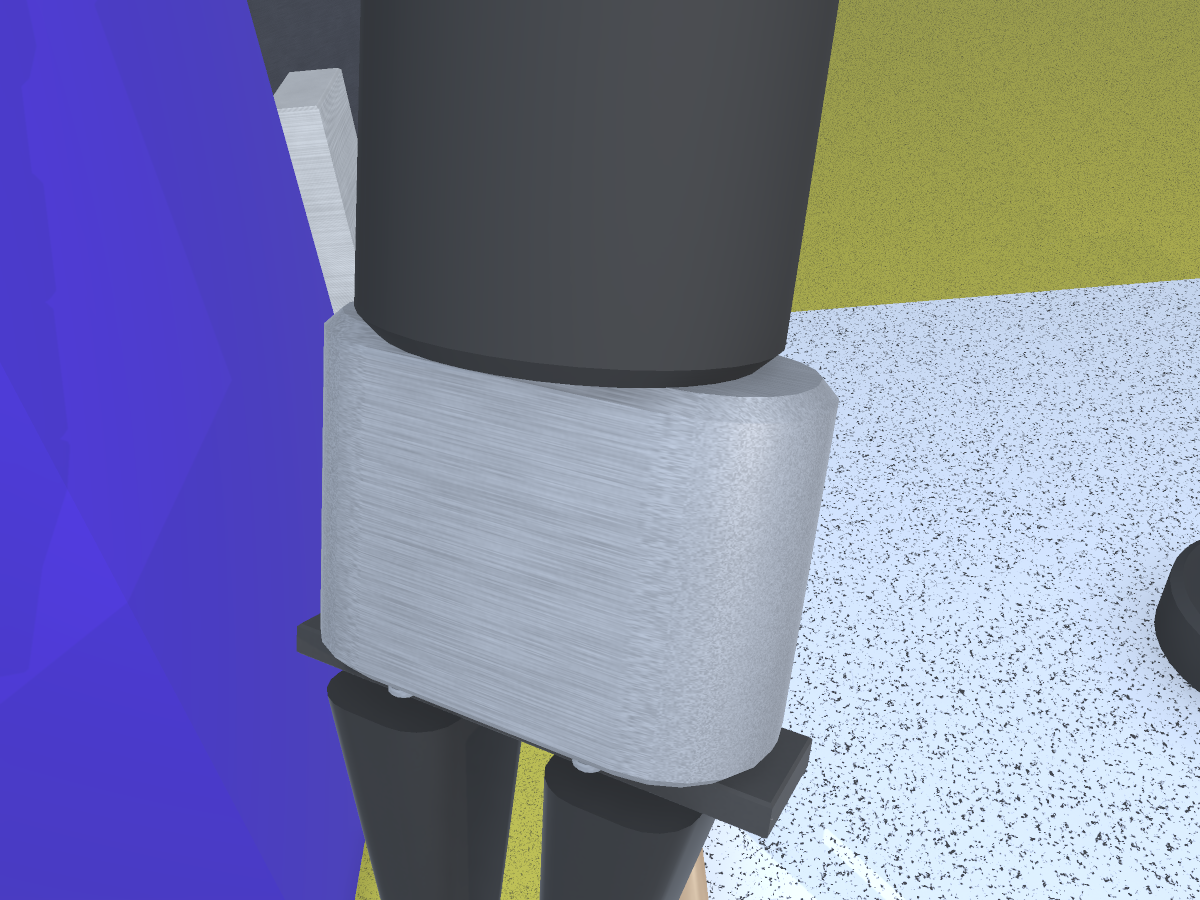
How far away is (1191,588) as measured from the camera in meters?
0.43

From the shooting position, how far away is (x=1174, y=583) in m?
0.44

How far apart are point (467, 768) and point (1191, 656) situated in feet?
1.22

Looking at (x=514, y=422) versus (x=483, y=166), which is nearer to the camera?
(x=483, y=166)

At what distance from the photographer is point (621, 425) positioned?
0.420 feet

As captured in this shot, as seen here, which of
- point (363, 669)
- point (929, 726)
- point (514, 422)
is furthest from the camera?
point (929, 726)

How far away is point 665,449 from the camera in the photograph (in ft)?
0.41

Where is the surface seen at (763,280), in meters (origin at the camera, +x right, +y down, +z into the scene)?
(0.021, -0.021, 0.128)

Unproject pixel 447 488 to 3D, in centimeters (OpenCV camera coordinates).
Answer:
(-2.2, 0.5, 14.3)

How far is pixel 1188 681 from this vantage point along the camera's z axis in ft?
1.41

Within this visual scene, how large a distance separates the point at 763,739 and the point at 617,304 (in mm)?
69

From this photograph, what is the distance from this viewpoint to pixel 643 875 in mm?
147

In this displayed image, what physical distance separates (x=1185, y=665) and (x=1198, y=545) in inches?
2.22

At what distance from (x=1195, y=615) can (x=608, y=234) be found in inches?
15.91

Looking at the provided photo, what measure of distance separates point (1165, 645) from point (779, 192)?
406 mm

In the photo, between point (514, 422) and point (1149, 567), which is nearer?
point (514, 422)

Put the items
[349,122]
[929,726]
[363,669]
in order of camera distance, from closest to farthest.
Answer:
[363,669] < [929,726] < [349,122]

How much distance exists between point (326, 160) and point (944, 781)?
1284mm

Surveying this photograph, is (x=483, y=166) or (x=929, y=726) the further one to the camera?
(x=929, y=726)

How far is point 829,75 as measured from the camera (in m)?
3.37

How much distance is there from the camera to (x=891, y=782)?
40.9cm

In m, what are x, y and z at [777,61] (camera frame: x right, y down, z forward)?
(0.021, -0.045, 0.117)

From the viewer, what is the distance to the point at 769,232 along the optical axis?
4.96 inches
